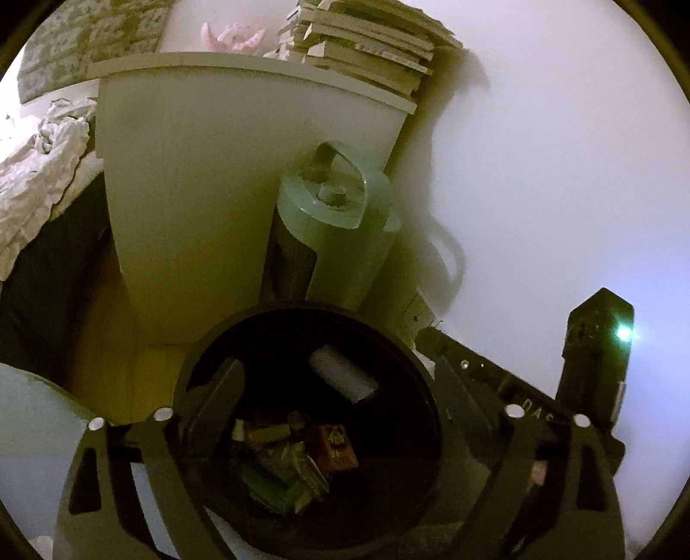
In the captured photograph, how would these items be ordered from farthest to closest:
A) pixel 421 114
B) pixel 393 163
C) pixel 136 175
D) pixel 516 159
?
pixel 393 163
pixel 421 114
pixel 136 175
pixel 516 159

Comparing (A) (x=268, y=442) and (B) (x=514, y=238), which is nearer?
(B) (x=514, y=238)

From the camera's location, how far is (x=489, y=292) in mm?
359

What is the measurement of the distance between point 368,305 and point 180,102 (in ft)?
1.893

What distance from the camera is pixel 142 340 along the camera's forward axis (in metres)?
0.632

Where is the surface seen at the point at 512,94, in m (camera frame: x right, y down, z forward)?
(0.274, -0.303, 0.262)

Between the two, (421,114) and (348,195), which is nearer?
(348,195)

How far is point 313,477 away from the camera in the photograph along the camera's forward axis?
32.7 cm

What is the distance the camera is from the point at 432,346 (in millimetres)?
156

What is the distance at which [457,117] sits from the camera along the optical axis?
0.373 metres

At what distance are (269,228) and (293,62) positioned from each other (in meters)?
0.327

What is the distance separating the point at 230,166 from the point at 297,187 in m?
0.147

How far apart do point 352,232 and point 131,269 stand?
489 millimetres

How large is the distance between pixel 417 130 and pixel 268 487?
0.698 m

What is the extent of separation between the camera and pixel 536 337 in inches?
11.29

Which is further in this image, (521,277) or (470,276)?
(470,276)

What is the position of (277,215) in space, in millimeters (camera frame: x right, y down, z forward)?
(-91, -109, 386)

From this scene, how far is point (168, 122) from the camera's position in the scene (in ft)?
0.970

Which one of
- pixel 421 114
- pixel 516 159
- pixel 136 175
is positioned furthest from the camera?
pixel 421 114

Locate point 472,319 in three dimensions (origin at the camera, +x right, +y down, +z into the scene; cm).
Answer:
(21.5, 5.1, 38.7)

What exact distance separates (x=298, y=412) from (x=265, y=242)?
0.342m

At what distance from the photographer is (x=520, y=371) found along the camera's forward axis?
0.995ft

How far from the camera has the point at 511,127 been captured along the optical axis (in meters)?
0.286
